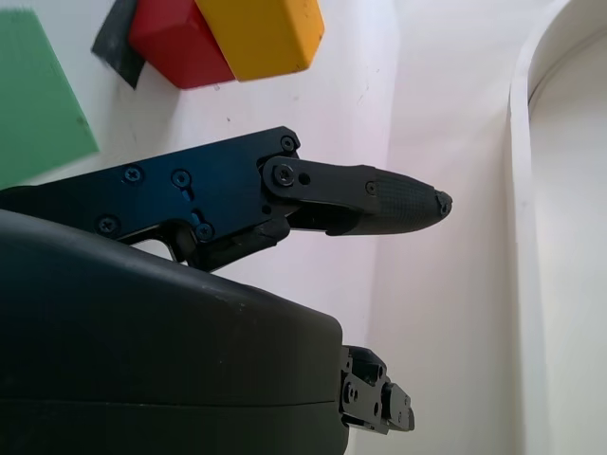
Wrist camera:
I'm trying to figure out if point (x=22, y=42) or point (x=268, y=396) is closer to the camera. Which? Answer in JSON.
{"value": "point (x=268, y=396)"}
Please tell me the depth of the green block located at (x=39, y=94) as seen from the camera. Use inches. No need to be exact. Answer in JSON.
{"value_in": 5}
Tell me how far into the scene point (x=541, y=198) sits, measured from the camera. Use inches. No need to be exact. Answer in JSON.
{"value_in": 26}
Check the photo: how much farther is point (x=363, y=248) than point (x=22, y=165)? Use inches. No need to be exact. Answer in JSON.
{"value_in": 20}
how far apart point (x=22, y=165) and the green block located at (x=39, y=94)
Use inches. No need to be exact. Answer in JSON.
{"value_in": 1}
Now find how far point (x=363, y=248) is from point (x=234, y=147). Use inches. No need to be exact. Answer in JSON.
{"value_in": 22}
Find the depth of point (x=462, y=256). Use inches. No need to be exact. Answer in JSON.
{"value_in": 25}
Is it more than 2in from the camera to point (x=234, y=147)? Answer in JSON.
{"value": true}
